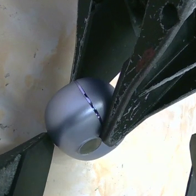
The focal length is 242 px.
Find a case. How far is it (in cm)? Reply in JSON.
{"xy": [74, 123], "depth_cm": 12.5}
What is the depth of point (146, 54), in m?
0.103
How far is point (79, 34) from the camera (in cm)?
12.8
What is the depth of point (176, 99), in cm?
13.8
